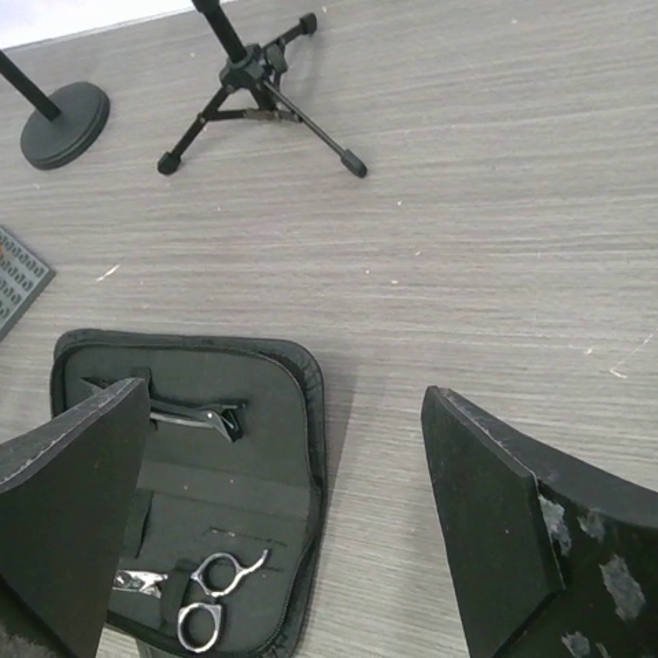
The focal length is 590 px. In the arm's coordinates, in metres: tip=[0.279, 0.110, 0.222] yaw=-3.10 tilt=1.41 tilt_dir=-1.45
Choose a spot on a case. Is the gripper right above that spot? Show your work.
Case: at (229, 494)
Going straight down, the gripper lands at: (440, 537)
Offset right in the image ≈ -0.126 m
Offset up in the image ≈ 0.033 m
Image right, in the arm's axes = (cos(yaw), sin(yaw)) = (cos(-3.10), sin(-3.10)) = (-0.999, -0.042)
Image up, in the arm's axes = (-sin(yaw), cos(yaw)) = (0.042, -0.999)
Move = offset right * image right + offset up * image up = -0.126 * (-0.999, -0.042) + 0.033 * (0.042, -0.999) = (0.127, -0.028) m
Target = tip + move = (0.279, 0.110) + (0.127, -0.028) = (0.406, 0.082) m
Distance to move = sqrt(0.127^2 + (-0.028)^2) = 0.130 m
Lined up (within 0.02 m)? 0.130 >= 0.02, so no
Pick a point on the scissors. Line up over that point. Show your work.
Scissors: at (132, 581)
Going straight down, the gripper lands at: (440, 537)
Offset right in the image ≈ -0.197 m
Offset up in the image ≈ -0.016 m
Image right, in the arm's axes = (cos(yaw), sin(yaw)) = (cos(-3.10), sin(-3.10)) = (-0.999, -0.042)
Image up, in the arm's axes = (-sin(yaw), cos(yaw)) = (0.042, -0.999)
Move = offset right * image right + offset up * image up = -0.197 * (-0.999, -0.042) + (-0.016) * (0.042, -0.999) = (0.196, 0.024) m
Target = tip + move = (0.279, 0.110) + (0.196, 0.024) = (0.475, 0.134) m
Distance to move = sqrt(0.196^2 + 0.024^2) = 0.197 m
Lined up before the move (within 0.02 m)? 0.197 >= 0.02, so no
